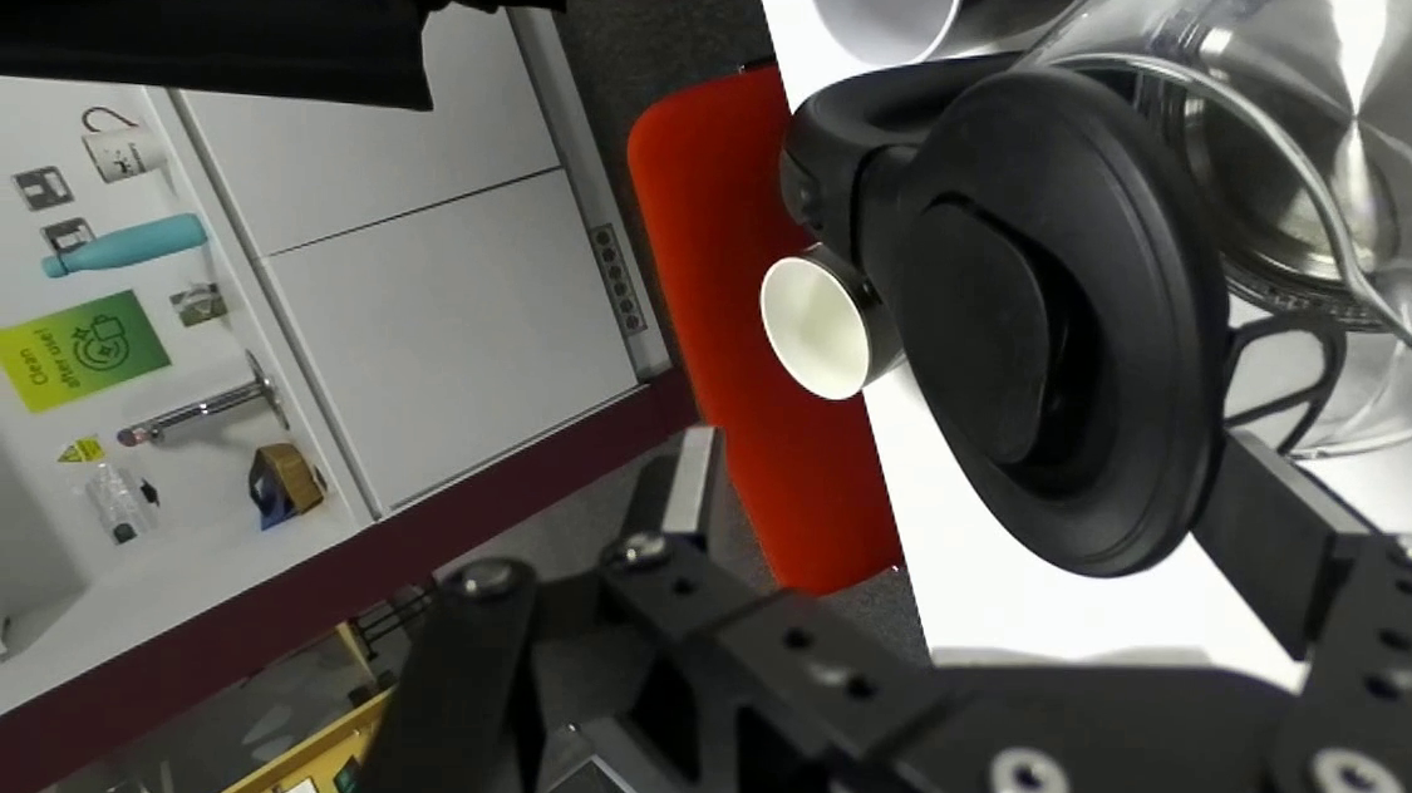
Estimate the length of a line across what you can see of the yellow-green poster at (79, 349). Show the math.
Physical span ≈ 19.8 cm
Endpoints: (66, 308), (94, 393)
Span in pixels = √((94 - 66)² + (393 - 308)²) = 89 px
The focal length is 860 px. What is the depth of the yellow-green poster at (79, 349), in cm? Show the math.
Distance = focal length × physical span / span in pixels = 860 × 19.8 / 89 = 191.3 cm
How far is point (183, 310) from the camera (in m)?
2.049
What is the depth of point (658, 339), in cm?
232.8
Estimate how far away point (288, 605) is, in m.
1.802
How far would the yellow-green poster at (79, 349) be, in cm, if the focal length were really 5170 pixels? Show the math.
Distance = focal length × physical span / span in pixels = 5170 × 19.8 / 89 = 1150.2 cm
